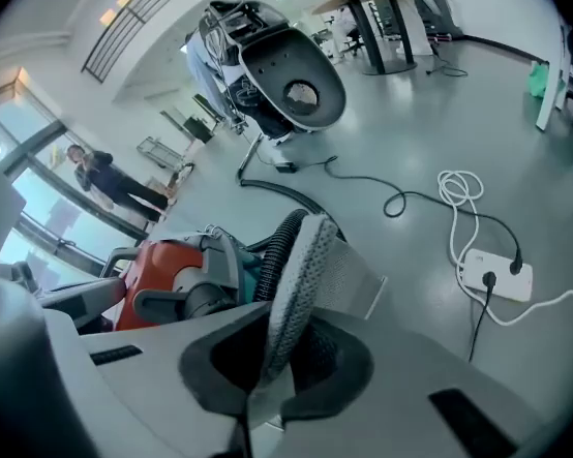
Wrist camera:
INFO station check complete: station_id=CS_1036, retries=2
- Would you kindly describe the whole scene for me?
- The view is tilted and looks across a bright indoor space with a smooth grey floor and large windows. A gripper holds a grey textured pad in the foreground, near an orange and teal machine with a black ribbed hose. Cables and a white power strip lie on the floor, and a person in dark clothes stands near the windows.
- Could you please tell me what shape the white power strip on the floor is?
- Rectangular with rounded corners
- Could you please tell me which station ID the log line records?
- The station ID recorded is CS_1036.
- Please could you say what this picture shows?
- It shows a gripper holding a grey textured pad in a bright room, with cables on the floor and a person standing in the background.
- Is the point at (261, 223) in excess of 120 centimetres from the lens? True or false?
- false
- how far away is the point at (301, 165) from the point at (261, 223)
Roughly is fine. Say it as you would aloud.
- thirty-six centimetres
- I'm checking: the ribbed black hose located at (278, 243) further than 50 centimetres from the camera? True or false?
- false
